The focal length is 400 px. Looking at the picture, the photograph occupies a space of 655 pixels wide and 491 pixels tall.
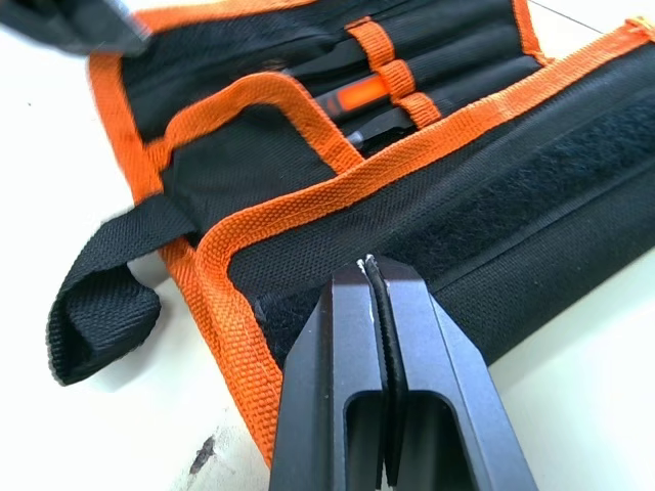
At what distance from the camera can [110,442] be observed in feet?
0.299

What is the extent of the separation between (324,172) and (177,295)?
56 millimetres

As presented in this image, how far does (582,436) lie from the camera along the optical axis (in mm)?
88

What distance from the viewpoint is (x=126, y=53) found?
134 mm

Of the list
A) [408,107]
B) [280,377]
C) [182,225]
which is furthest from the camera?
[408,107]

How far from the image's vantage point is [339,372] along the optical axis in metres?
0.060

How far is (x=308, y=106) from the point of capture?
5.23 inches

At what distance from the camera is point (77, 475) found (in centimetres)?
8.7

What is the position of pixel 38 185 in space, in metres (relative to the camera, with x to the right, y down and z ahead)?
(-0.097, -0.019, 0.132)

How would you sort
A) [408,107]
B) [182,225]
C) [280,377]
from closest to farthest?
[280,377], [182,225], [408,107]

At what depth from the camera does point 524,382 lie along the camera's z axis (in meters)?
0.095

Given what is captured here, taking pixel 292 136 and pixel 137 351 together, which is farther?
pixel 292 136

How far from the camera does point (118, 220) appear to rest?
0.112m

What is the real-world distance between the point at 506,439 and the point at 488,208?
70 mm

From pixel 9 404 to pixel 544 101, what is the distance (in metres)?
0.173

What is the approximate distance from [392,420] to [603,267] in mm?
84

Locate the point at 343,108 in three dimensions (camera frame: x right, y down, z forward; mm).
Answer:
(5, -47, 139)

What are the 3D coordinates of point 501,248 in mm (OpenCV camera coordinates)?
(46, 1, 106)

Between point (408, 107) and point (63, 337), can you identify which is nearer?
point (63, 337)

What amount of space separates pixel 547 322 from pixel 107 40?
154 mm

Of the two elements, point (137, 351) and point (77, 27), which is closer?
point (137, 351)

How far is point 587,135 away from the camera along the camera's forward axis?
0.120 m
